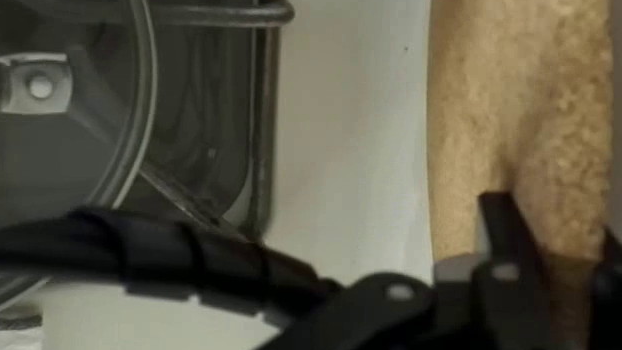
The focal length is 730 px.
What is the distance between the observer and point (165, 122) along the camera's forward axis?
287 millimetres

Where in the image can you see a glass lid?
(37, 201)

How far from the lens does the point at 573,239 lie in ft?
0.460

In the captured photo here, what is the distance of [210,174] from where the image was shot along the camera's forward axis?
0.300 m

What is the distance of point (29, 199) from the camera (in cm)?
25.2

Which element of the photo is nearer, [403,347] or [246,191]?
[403,347]

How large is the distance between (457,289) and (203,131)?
0.186 metres

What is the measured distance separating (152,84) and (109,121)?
0.079 feet

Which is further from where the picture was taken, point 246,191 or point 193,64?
point 246,191

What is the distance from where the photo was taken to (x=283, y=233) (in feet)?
1.055

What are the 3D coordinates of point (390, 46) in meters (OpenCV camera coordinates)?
(0.033, -0.053, 0.299)

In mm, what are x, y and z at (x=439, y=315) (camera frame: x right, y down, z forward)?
(21, 23, 119)

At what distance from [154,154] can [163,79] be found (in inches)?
1.15

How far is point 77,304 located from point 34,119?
9.4cm

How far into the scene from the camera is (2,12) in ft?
0.819

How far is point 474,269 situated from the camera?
13.0 cm

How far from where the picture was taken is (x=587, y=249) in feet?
0.457

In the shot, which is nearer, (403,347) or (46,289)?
(403,347)
